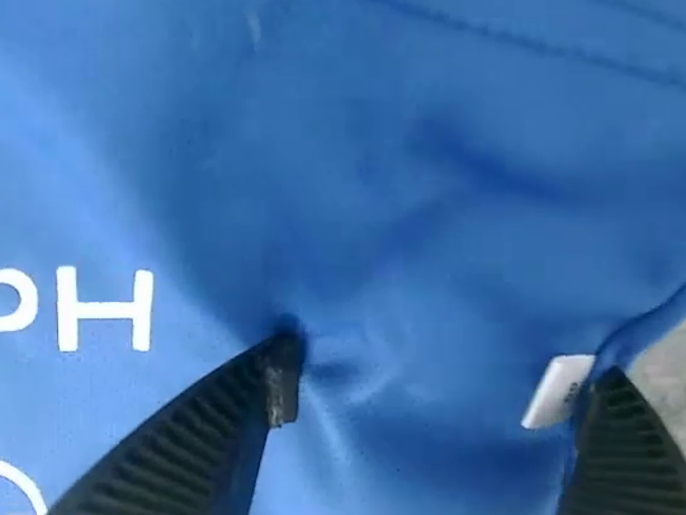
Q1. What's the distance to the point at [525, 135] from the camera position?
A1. The camera sees the point at [525, 135] at a depth of 0.10 metres.

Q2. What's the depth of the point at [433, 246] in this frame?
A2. The distance from the camera to the point at [433, 246] is 0.11 metres.

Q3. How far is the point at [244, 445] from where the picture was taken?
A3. Relative to the camera, the point at [244, 445] sits at a depth of 0.10 metres.

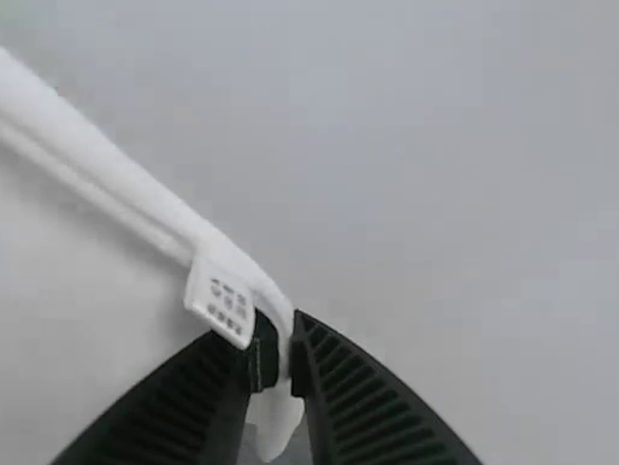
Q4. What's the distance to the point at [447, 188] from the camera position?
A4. The camera sees the point at [447, 188] at a depth of 0.56 metres.

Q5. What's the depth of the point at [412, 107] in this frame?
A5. The distance from the camera to the point at [412, 107] is 0.52 metres.

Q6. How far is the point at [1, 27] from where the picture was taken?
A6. Relative to the camera, the point at [1, 27] sits at a depth of 0.48 metres.

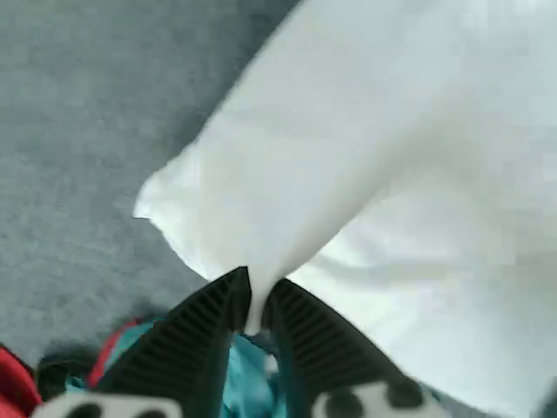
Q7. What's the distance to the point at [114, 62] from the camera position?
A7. The camera sees the point at [114, 62] at a depth of 0.24 metres.

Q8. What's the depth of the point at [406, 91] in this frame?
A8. The distance from the camera to the point at [406, 91] is 0.19 metres.

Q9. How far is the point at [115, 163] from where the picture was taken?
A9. Relative to the camera, the point at [115, 163] sits at a depth of 0.25 metres.

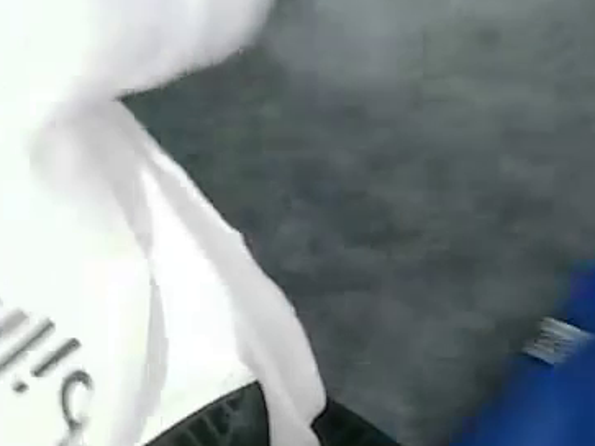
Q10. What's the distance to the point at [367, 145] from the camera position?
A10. The camera sees the point at [367, 145] at a depth of 0.17 metres.

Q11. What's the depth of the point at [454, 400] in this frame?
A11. The distance from the camera to the point at [454, 400] is 0.19 metres.

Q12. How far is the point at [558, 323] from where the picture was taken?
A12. Relative to the camera, the point at [558, 323] sits at a depth of 0.17 metres.

